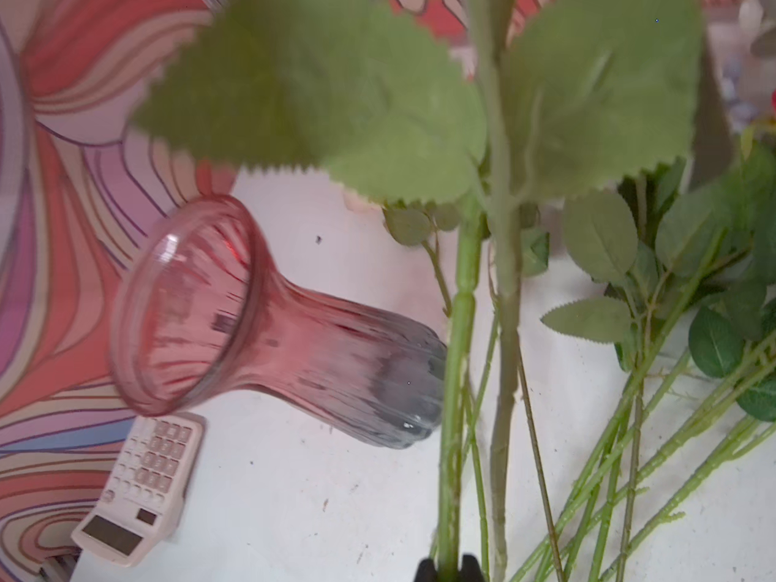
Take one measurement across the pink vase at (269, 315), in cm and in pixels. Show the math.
Actual span ≈ 20.1 cm
Edge pixels: (118, 296), (438, 338)
Span in pixels = √((438 − 118)² + (338 − 296)²) = 323 px
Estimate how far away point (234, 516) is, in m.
0.420
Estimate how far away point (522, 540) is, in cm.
30.0
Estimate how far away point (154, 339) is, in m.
0.208
